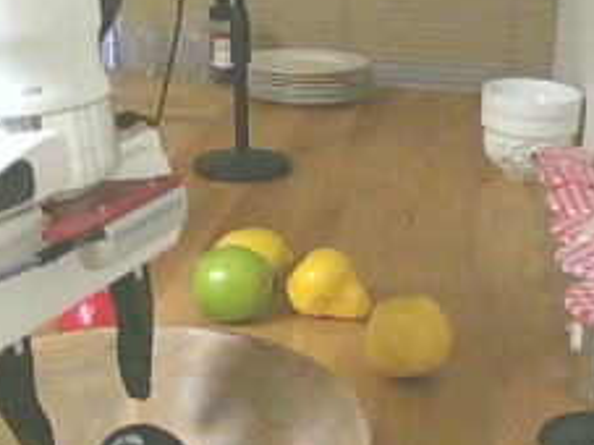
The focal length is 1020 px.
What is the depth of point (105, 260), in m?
0.629
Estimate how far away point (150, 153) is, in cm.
65.6
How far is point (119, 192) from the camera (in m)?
0.637
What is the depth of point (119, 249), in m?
0.639
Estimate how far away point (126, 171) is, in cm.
63.7
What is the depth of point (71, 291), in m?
0.606
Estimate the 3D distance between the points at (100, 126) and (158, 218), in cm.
11.0
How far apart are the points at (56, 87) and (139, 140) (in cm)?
11.9
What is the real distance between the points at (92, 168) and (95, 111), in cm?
3.2
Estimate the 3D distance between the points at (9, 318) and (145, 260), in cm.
12.3
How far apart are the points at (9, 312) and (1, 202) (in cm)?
6.9
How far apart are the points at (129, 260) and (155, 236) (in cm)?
2.8
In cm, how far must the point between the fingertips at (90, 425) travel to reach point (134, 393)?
4.0
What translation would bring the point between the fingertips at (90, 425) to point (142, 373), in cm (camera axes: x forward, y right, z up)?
2.4, 2.8, 3.0
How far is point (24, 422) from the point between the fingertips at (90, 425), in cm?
6.4
